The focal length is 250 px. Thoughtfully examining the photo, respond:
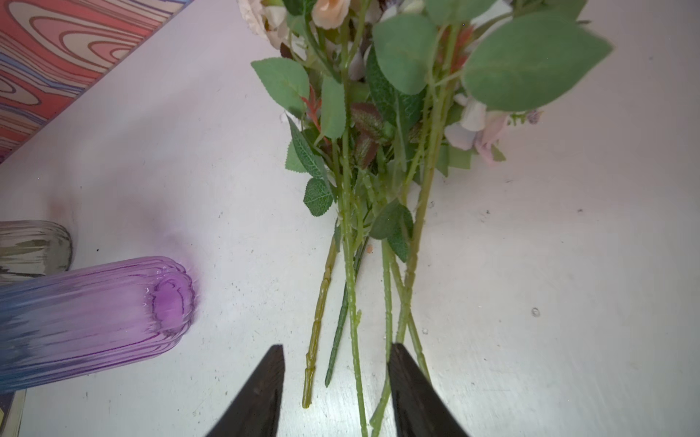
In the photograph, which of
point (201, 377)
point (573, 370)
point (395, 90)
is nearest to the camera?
point (395, 90)

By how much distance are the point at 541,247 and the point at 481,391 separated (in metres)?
0.11

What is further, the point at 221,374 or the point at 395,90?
the point at 221,374

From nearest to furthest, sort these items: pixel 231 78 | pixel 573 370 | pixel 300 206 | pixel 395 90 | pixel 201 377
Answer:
pixel 395 90 → pixel 573 370 → pixel 300 206 → pixel 201 377 → pixel 231 78

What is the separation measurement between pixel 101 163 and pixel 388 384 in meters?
0.52

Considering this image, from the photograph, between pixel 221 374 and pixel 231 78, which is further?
pixel 231 78

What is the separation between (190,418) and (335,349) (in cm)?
20.7

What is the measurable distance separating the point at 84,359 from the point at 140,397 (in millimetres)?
137

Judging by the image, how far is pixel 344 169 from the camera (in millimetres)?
160

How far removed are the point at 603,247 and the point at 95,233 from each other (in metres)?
0.60

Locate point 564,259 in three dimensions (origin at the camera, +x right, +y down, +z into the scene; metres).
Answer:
(0.159, 0.027, 0.169)

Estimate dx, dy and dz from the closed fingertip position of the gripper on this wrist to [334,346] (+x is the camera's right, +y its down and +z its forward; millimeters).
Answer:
(0, 59, 127)

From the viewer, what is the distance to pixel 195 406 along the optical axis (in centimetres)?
28.0

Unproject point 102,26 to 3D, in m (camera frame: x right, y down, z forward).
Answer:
(-0.370, -0.286, 0.387)

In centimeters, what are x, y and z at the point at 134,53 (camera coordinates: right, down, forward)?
(-32.5, -24.9, 39.4)

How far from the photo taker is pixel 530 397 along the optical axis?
0.17 metres

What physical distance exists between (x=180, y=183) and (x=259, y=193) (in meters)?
0.13

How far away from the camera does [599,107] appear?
0.17m

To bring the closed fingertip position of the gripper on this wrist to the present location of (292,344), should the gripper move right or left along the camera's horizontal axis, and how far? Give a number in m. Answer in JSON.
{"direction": "left", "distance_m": 0.042}

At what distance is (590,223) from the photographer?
0.545 ft

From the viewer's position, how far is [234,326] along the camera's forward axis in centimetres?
27.0

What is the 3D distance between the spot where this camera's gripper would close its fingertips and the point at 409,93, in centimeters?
12.3

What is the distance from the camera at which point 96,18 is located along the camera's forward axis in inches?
14.83

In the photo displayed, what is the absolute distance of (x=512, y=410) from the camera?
6.78 inches

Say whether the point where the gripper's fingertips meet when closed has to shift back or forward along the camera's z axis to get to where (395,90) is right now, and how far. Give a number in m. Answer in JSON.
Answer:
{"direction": "forward", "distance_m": 0.037}

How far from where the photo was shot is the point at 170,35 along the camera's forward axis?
364 millimetres
